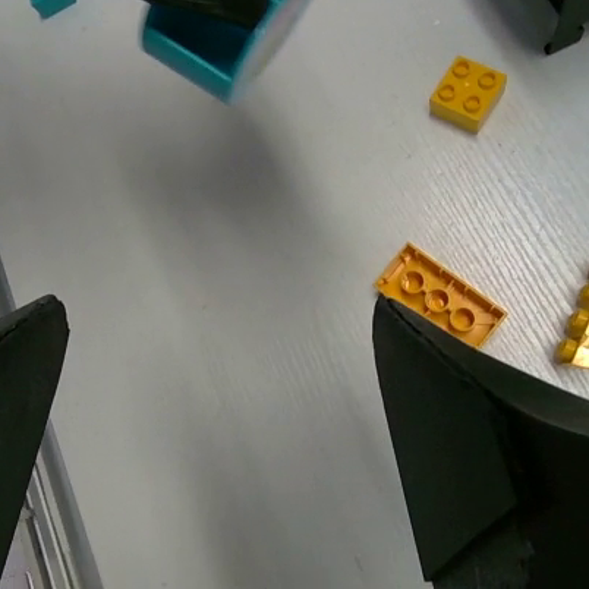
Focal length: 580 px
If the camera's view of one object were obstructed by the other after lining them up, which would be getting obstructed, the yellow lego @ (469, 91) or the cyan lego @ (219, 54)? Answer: the yellow lego
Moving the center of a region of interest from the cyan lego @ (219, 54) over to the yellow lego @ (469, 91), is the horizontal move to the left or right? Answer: right
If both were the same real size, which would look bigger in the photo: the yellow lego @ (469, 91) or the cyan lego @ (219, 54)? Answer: the cyan lego
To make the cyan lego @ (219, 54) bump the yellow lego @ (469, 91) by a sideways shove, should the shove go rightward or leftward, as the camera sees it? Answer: rightward
